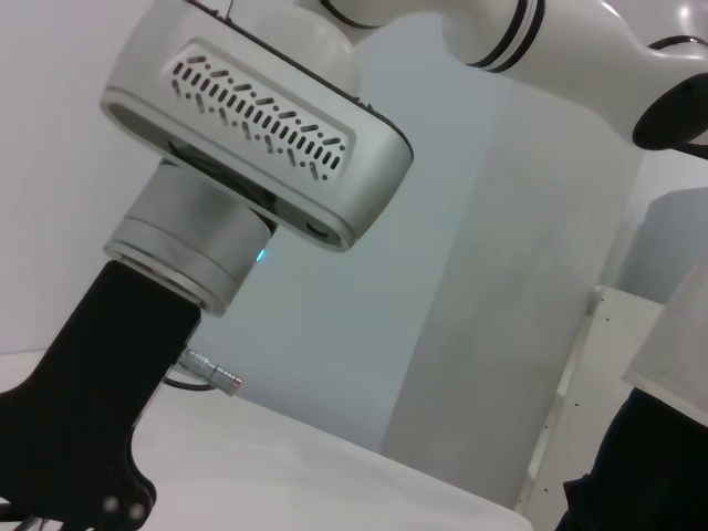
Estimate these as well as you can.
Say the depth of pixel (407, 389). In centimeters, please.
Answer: 176.2 centimeters
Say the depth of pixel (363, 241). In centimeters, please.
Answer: 92.8 centimeters
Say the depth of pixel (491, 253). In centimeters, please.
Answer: 174.3 centimeters
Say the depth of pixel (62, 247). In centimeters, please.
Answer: 77.5 centimeters
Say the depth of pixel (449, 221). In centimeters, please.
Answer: 93.1 centimeters
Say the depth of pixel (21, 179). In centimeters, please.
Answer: 67.6 centimeters
